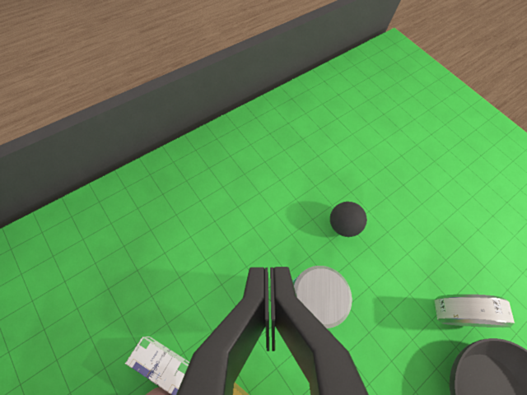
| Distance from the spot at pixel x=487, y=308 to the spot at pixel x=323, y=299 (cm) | 22.1 |
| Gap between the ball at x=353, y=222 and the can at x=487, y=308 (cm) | 13.5 |
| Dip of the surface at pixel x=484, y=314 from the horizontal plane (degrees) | 21 |
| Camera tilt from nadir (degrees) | 25 |
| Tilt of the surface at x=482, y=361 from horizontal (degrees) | 0 |
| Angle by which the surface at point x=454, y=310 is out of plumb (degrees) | 26 |
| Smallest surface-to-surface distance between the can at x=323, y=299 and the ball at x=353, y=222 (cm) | 8.4 |
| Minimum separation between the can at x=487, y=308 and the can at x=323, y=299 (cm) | 15.2 |
